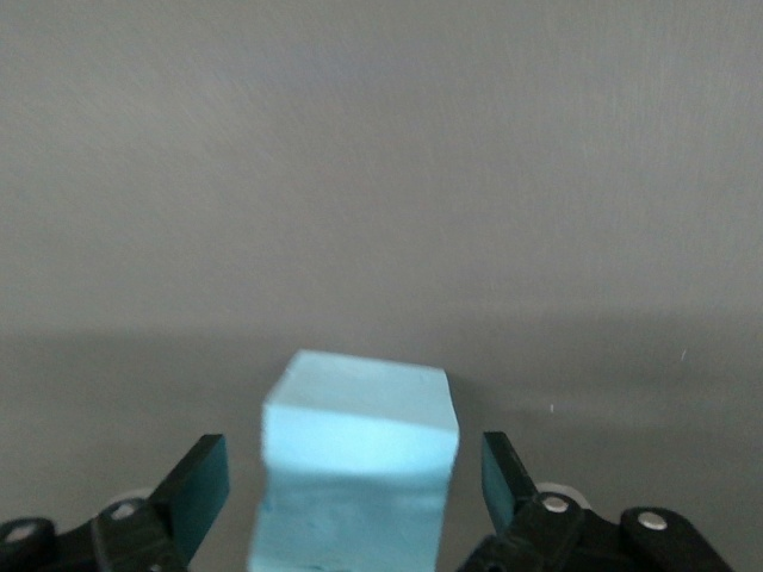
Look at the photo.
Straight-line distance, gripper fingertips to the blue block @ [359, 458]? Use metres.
~0.021 m.
